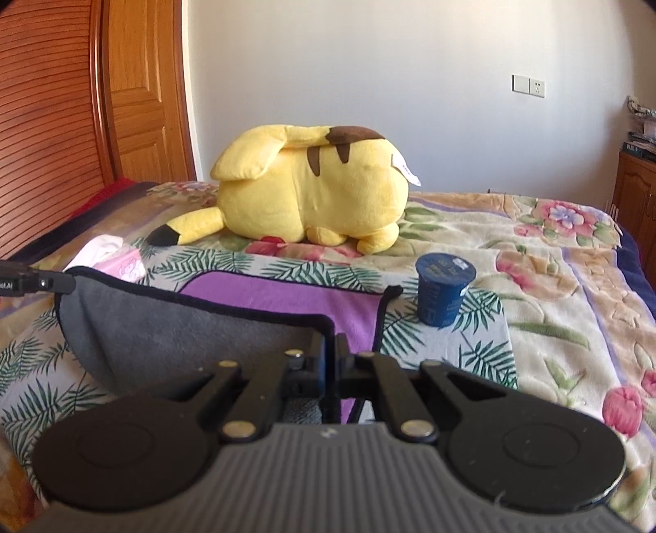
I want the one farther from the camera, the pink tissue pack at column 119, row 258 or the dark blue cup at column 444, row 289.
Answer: the pink tissue pack
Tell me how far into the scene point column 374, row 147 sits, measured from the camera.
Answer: 47.8cm
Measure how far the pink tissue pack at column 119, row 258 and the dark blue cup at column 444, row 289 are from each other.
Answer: 44.1cm
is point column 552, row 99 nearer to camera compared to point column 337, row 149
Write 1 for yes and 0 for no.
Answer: 0
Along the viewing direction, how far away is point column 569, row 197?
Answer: 111.9cm
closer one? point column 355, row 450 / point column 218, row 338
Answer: point column 355, row 450
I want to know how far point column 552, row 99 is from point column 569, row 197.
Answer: 48.8cm
